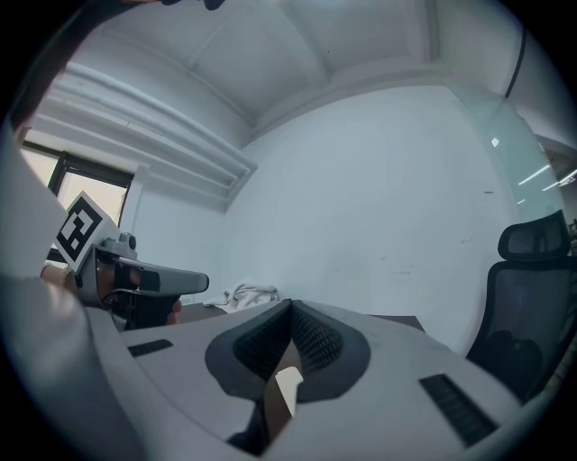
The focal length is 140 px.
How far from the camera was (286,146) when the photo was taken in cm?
134.3

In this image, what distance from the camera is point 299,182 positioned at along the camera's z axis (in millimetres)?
1147

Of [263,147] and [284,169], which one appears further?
[263,147]

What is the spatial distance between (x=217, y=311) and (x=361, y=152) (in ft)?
4.886

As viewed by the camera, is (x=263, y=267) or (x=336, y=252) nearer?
(x=336, y=252)

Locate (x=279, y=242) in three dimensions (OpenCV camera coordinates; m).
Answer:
(-0.091, 0.093, 1.146)

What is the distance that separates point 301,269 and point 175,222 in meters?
1.428

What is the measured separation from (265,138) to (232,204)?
3.287 ft

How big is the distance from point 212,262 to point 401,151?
2.160 meters

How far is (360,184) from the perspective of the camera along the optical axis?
0.859m

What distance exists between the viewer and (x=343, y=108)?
3.379ft

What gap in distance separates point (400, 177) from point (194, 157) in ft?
6.610

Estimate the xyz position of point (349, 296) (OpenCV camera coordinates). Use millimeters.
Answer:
(371, 405, 767)

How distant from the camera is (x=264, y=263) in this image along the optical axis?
1.194 m

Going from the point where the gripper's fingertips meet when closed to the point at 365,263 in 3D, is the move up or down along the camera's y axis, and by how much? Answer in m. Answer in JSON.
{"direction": "down", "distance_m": 0.139}

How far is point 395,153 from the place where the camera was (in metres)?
0.748

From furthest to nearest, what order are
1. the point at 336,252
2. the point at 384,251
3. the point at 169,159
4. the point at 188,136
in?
1. the point at 169,159
2. the point at 188,136
3. the point at 336,252
4. the point at 384,251

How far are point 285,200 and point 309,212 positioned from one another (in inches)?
10.97

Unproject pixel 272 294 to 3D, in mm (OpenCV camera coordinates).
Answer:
(-118, 439, 897)

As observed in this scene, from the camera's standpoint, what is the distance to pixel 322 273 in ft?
2.937

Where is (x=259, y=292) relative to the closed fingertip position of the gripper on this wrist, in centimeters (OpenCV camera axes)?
(-17.4, 30.6, 65.6)

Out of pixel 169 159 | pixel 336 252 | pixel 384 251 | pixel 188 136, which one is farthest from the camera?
pixel 169 159

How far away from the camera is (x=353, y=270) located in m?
0.787

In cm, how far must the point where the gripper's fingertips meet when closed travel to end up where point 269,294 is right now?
81.4

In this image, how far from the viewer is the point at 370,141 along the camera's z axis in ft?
2.799

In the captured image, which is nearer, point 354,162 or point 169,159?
point 354,162

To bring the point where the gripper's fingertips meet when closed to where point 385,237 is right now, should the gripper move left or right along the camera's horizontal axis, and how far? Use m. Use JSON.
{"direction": "right", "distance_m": 0.580}
